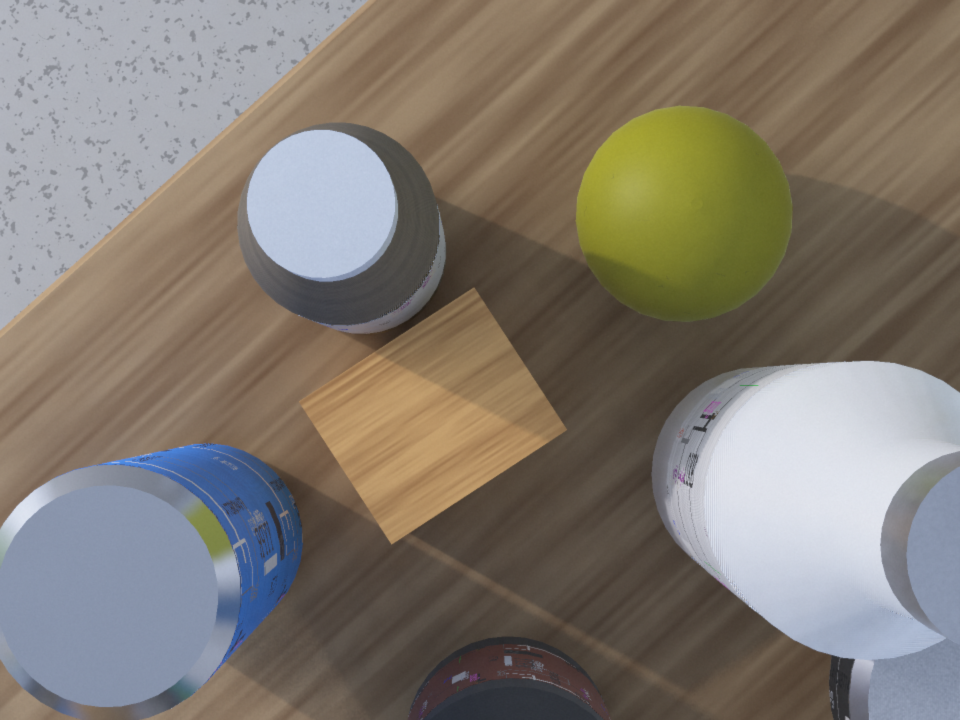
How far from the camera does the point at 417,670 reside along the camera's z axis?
1.604 feet

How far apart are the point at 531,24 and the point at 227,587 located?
0.205 m

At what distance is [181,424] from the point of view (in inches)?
19.28

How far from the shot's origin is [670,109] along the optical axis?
1.485 ft

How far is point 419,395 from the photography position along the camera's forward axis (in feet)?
1.446

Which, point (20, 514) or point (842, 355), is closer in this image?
point (20, 514)

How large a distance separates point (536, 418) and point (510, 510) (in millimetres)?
56

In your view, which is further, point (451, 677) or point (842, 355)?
point (842, 355)

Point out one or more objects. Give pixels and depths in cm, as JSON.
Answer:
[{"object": "ball", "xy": [684, 214], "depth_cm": 43.4}, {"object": "can", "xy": [142, 577], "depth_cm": 35.5}]

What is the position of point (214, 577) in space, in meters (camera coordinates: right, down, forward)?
(-0.054, 0.044, 0.355)

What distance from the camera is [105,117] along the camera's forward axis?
1.290 meters

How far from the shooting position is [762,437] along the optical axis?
0.343 meters

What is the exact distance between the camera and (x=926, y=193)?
49.1 centimetres

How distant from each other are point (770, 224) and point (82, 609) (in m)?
0.196

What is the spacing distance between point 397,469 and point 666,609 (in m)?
0.097

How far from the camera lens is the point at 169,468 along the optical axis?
0.375 m

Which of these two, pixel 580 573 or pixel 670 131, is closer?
pixel 670 131

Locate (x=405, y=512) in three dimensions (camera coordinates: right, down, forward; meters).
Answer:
(-0.019, 0.038, 0.440)
